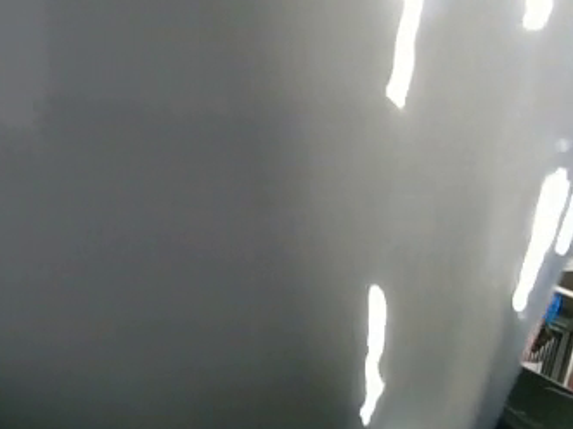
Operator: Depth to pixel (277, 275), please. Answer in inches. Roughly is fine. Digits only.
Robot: 2
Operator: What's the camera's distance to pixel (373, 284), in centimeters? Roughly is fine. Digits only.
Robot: 6
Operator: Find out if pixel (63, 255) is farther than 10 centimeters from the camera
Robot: No
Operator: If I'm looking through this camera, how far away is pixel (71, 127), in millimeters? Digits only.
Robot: 50
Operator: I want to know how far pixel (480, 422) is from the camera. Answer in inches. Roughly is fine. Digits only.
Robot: 3
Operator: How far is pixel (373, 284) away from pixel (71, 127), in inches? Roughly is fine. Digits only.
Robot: 1
